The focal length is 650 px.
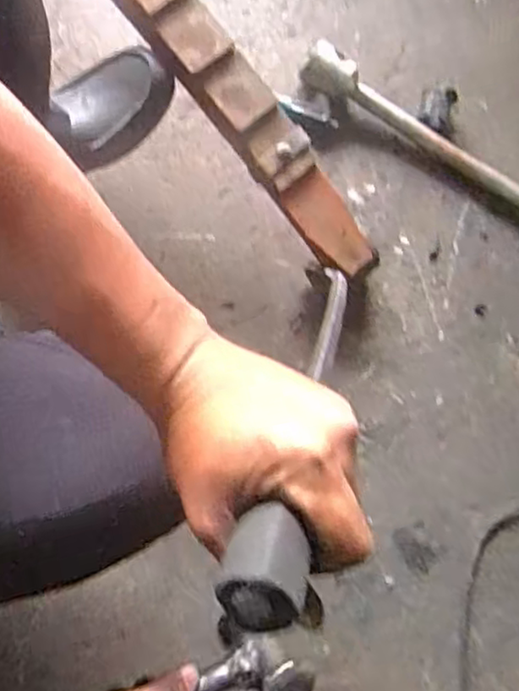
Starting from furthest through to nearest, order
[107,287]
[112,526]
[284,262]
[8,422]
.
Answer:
[284,262], [112,526], [8,422], [107,287]

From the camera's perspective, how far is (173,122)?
2.667ft

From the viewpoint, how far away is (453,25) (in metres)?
0.892

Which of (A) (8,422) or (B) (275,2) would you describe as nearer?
(A) (8,422)

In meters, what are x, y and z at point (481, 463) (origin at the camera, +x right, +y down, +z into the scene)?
(0.258, 0.133, 0.833)

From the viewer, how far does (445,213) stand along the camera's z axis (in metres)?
0.874

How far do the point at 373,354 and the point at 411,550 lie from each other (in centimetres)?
22.5

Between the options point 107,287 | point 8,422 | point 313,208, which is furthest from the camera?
point 313,208

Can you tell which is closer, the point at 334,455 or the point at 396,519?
the point at 334,455

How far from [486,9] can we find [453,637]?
31.67 inches

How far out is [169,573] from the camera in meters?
0.760

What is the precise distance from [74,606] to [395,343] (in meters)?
0.483

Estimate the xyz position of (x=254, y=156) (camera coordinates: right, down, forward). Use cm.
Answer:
(-0.7, -21.4, 71.4)

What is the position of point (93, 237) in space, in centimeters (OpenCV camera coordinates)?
(-8.0, -5.3, 30.2)

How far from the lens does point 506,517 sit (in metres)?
0.828

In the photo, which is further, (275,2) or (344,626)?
(275,2)

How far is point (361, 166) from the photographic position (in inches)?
33.79

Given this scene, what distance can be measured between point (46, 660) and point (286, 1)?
875 mm

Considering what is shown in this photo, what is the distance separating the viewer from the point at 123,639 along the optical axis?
0.746 m

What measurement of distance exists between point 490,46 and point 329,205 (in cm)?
37.0

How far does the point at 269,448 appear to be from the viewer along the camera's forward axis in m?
0.311

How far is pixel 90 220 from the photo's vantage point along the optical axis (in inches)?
11.84

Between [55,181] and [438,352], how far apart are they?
0.642 meters
